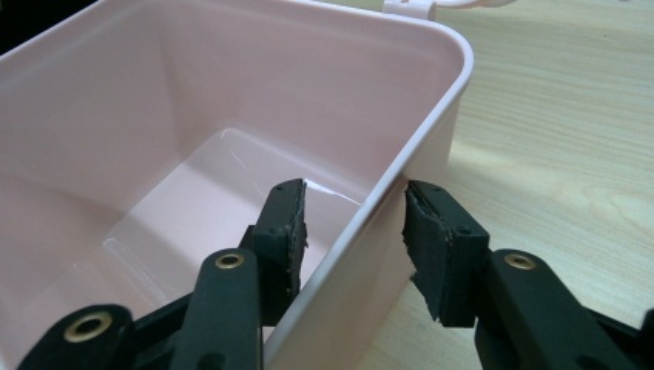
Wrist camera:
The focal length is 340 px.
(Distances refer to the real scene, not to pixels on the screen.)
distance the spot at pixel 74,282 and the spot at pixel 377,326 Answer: 20.4 centimeters
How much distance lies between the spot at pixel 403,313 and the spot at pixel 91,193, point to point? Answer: 22.2 centimeters
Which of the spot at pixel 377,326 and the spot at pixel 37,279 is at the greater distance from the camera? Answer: the spot at pixel 37,279
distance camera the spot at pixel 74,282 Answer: 22.7 centimeters
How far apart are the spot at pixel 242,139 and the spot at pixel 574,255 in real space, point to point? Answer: 24.4 centimeters
